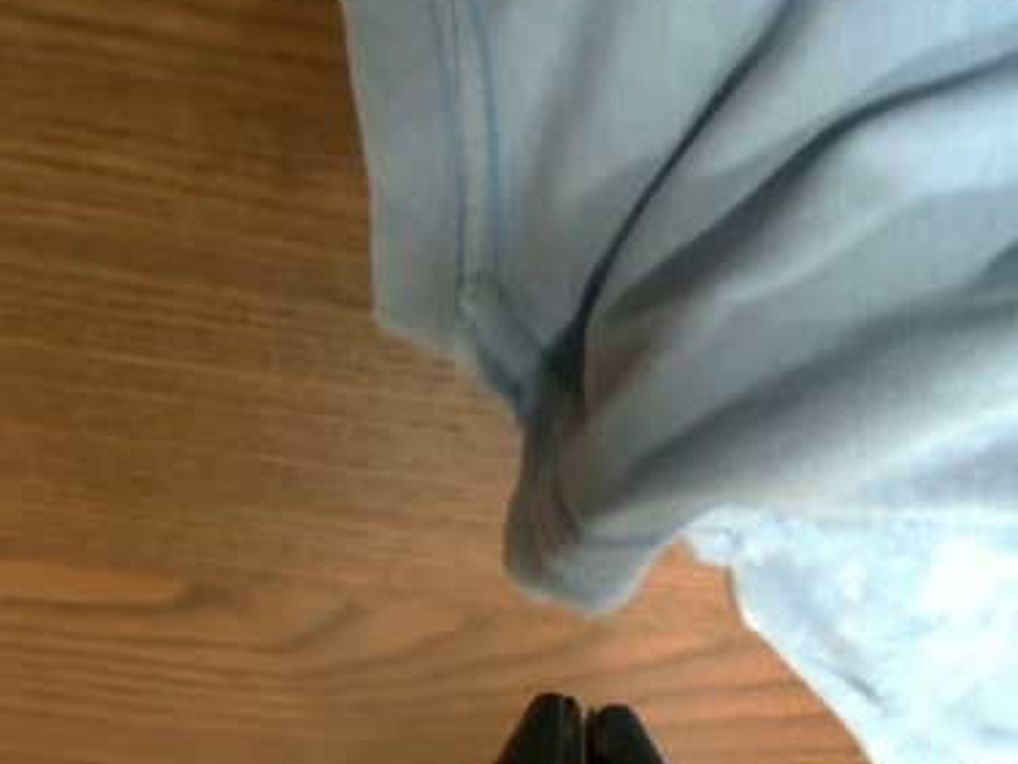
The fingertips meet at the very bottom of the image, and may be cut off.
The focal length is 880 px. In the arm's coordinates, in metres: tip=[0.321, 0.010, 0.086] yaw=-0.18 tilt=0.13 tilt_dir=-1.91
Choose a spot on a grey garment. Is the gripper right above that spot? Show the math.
Grey garment: at (919, 239)
Where the gripper would land: (595, 339)
Gap right in the image ≈ 0.059 m
Gap up in the image ≈ 0.021 m
Image right, in the arm's axes = (cos(yaw), sin(yaw)) = (cos(-0.18), sin(-0.18)) = (0.984, -0.179)
Image up, in the arm's axes = (-sin(yaw), cos(yaw)) = (0.179, 0.984)
Move = gap right × image right + gap up × image up = 0.059 × (0.984, -0.179) + 0.021 × (0.179, 0.984) = (0.062, 0.010) m
New position = tip + move = (0.321, 0.010) + (0.062, 0.010) = (0.383, 0.020) m
Distance to move = √(0.062² + 0.010²) = 0.063 m
Lined up (within 0.02 m)? 0.063 ≥ 0.02, so no
